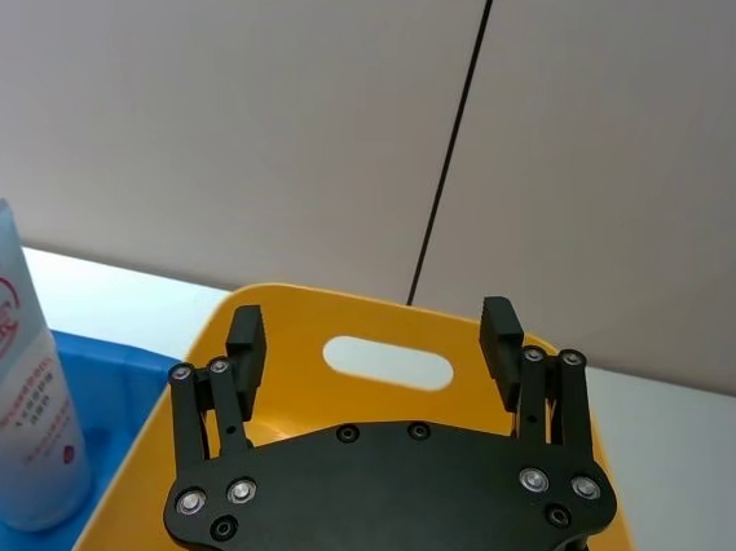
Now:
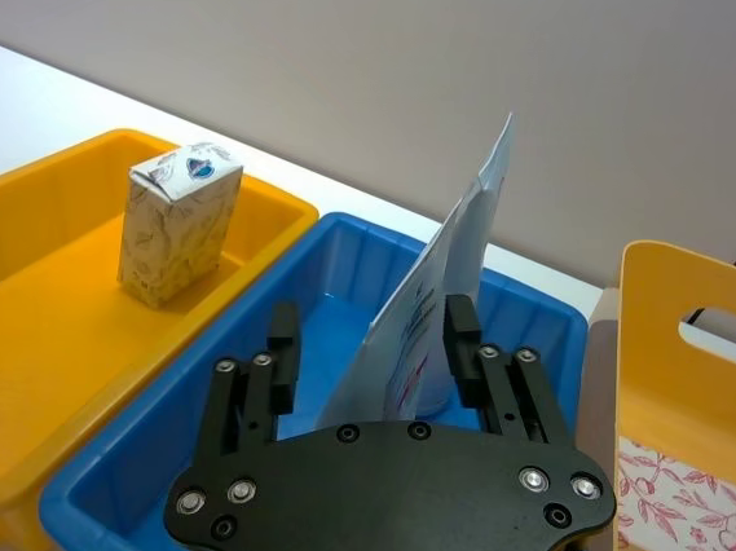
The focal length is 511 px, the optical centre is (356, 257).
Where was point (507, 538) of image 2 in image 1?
on the gripper
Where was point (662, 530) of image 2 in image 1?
out of view
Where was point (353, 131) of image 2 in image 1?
[13, 179]
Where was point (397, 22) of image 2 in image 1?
[5, 57]
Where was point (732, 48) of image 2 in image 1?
[327, 56]
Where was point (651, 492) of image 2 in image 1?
hidden
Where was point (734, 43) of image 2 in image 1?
[326, 51]
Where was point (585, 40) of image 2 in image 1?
[196, 60]
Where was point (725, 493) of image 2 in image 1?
hidden
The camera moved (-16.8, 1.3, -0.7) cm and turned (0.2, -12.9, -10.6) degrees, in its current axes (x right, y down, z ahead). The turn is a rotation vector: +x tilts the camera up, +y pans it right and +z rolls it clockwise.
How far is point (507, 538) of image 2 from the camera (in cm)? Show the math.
Same point in image 1: it moves with the camera, so can't triangulate
Depth: about 9.3 cm
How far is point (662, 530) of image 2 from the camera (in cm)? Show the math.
Same point in image 1: out of view, so can't triangulate
Depth: about 24.5 cm
